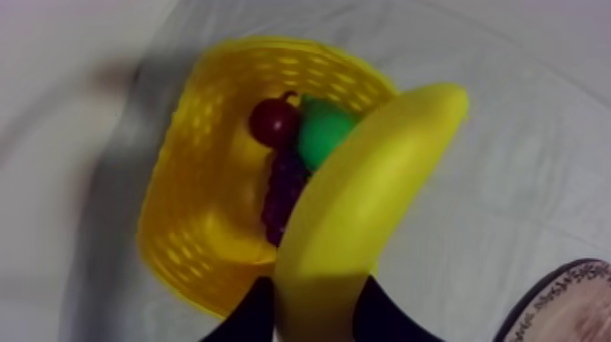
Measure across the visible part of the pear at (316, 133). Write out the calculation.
True size: about 5.7 cm
Edge pixels: (302, 158), (333, 104)
Size in the image = sqrt((333 - 302)^2 + (158 - 104)^2) = 62 px
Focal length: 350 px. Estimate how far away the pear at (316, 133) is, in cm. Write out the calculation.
Depth = focal length * true size / size in the image = 350 * 5.7 / 62 = 32.2 cm
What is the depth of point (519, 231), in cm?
37.6
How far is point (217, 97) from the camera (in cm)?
30.5
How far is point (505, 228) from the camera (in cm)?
37.6
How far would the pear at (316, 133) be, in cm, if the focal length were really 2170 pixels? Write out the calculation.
Depth = focal length * true size / size in the image = 2170 * 5.7 / 62 = 199.5 cm
